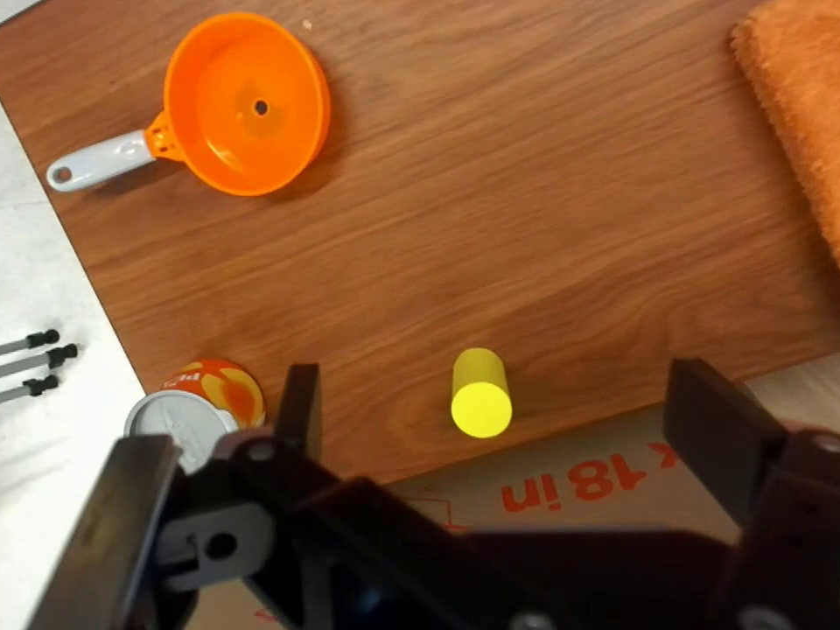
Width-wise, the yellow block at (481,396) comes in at 0.028 m.
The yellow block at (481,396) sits 0.325 m from the camera.
